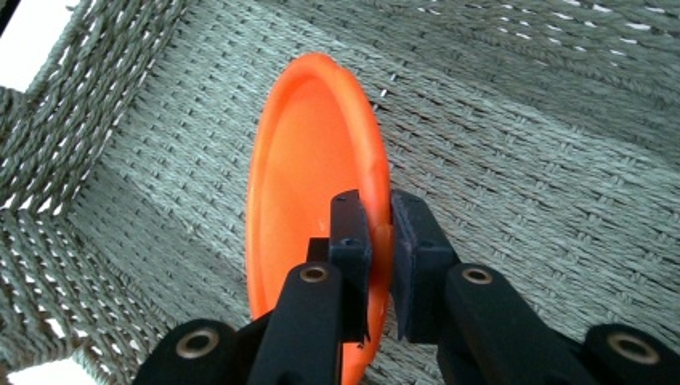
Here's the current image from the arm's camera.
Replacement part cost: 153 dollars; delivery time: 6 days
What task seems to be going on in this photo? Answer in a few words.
Gripping a round orange dish-like object

distance from camera to the point at 45,352? I need it in centimetres. No need to be exact. Answer in JSON.
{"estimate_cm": 16}

Can you tell me whether the woven floor @ 512,161 or the point at 231,190 is closer to the camera? Answer in JSON.
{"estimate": "woven floor @ 512,161"}

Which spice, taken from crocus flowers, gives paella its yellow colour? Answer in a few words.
Saffron

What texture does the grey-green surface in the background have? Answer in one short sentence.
It has a woven texture of interlaced cord-like strands.

What distance is the point at 549,178 from the camera at? I need it in centimetres. No need to be exact. Answer in JSON.
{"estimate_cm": 17}

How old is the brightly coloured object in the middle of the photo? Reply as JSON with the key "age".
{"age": "can't tell from the photo"}

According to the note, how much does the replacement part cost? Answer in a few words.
153 dollars

